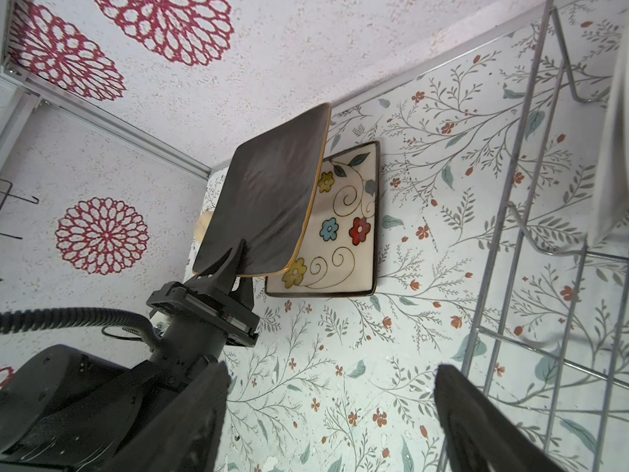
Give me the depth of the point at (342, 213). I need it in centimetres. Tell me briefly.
The distance between the lens and the point at (342, 213) is 39.5 cm.
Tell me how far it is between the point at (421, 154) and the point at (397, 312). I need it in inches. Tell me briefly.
From the point at (421, 154) to the point at (397, 312) it is 7.7 in.
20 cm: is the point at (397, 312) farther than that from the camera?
Yes
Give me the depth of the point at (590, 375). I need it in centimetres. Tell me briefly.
The point at (590, 375) has a depth from the camera of 19.1 cm.
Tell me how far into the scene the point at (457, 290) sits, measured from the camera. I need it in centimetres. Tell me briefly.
In this image, the depth of the point at (457, 290) is roughly 27.0 cm.
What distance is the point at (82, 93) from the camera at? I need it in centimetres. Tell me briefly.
From the lens, the point at (82, 93) is about 60.1 cm away.
